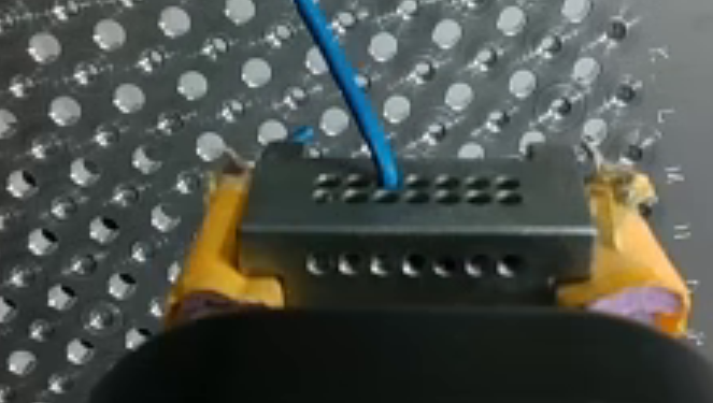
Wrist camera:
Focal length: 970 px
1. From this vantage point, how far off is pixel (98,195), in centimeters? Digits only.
32.0
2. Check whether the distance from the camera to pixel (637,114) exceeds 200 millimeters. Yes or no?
yes
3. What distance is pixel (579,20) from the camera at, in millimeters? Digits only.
315
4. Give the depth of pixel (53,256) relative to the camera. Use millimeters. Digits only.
326
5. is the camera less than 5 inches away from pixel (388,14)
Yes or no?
no
